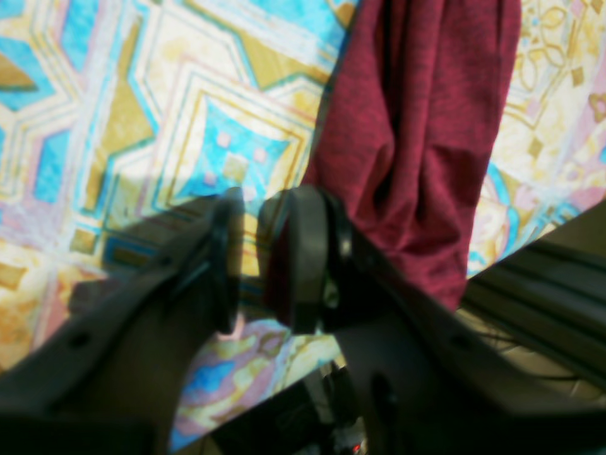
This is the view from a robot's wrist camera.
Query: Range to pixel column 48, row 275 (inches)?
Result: 3.9 inches.
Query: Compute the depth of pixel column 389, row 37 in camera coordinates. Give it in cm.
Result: 12.0 centimeters.
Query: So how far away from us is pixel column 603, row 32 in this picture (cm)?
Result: 14.9 centimeters.
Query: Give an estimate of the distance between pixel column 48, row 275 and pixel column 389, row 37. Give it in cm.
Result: 13.5 centimeters.
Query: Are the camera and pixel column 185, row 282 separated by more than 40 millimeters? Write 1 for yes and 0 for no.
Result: 1
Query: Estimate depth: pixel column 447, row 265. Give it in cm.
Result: 13.6 centimeters.
